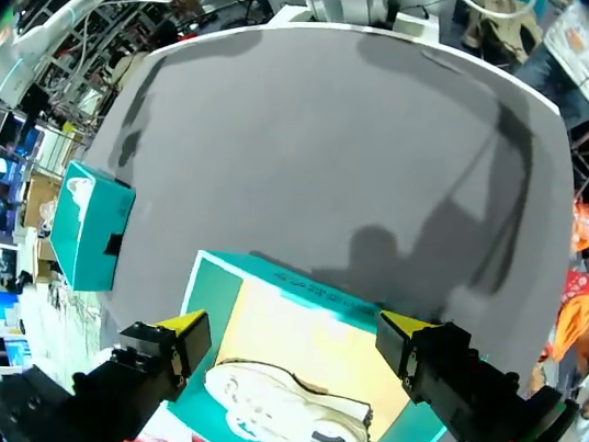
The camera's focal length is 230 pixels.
Please identify which of the shoe at 290,414 and the spot at 406,65 is nearest the camera. Reply in plain English.

Of the spot at 406,65 and the shoe at 290,414, the one nearer the lens is the shoe at 290,414.

Give the depth of the box at 290,287 relative to the camera. Answer in centimetres. Reply in plain English.

The camera's distance to the box at 290,287 comes out to 24.9 cm.

Need depth of the spot at 371,86 from the camera. Answer in centimetres. Reply in plain English.

Looking through the camera, the spot at 371,86 is about 39.7 cm away.

The spot at 217,315 and the spot at 230,142: which one is nearer to the camera? Reply in plain English.

Between the spot at 230,142 and the spot at 217,315, the nearer to the camera turns out to be the spot at 217,315.

How far from the camera would you say the spot at 212,212 is (centimetres)? Reply in plain English.

Relative to the camera, the spot at 212,212 sits at a depth of 43.6 cm.

Work out how far the shoe at 290,414 is from the box at 290,287. Answer in centimetres. Reply in plain English.

A string stretched from the shoe at 290,414 to the box at 290,287 would measure 19.6 cm.

The spot at 292,285: less than 15 cm from camera? (Y/N)

N

What is the distance between the spot at 403,306 and the spot at 406,65, measured point to point (centimetres)? Reply in plain English.

The real-world distance between the spot at 403,306 and the spot at 406,65 is approximately 49.4 cm.

